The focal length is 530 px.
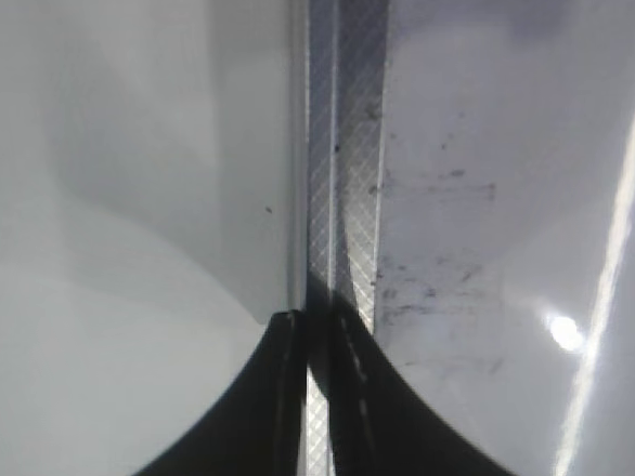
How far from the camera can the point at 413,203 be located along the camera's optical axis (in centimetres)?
11.4

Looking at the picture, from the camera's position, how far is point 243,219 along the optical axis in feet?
0.39

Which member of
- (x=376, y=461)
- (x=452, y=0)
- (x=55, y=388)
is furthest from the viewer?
(x=55, y=388)

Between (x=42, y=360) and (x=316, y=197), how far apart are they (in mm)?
73

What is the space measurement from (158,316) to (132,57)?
0.06 m

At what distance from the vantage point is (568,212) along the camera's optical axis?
0.12 m

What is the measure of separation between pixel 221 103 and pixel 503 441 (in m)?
0.12

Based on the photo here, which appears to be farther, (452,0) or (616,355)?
(616,355)

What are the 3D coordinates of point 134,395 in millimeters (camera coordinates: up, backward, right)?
(-38, -132, -45)

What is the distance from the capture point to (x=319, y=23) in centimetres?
9.6

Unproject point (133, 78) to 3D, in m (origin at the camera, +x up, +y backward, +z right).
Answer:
(0.031, -0.101, -0.035)

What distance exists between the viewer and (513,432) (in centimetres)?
14.9

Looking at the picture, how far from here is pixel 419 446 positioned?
0.233ft

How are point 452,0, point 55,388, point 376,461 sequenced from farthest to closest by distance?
point 55,388 → point 452,0 → point 376,461

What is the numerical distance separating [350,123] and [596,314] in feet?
0.27

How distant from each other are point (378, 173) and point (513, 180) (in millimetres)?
30

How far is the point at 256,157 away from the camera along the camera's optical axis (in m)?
0.11

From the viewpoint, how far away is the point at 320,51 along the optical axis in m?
0.10

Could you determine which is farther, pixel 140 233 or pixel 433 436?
pixel 140 233

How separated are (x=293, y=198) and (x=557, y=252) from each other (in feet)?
0.21

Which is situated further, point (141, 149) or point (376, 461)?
point (141, 149)

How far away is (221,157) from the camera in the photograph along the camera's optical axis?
0.11 m

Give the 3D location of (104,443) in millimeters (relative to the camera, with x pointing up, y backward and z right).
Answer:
(-51, -136, -53)
